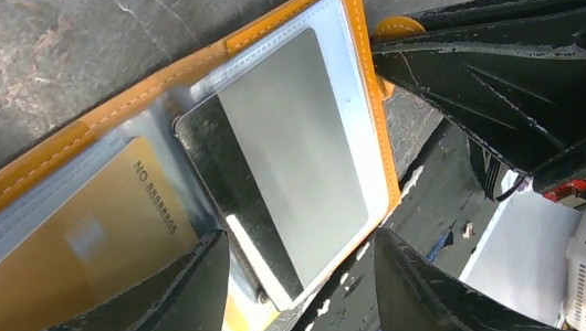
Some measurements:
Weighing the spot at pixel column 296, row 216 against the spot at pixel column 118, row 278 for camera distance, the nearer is the spot at pixel column 118, row 278.
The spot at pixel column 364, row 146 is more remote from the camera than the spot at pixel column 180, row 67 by fifty-two millimetres.
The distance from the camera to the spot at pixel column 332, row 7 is one hundred fifty-four millimetres.
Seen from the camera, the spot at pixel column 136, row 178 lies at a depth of one hundred twenty-two millimetres.
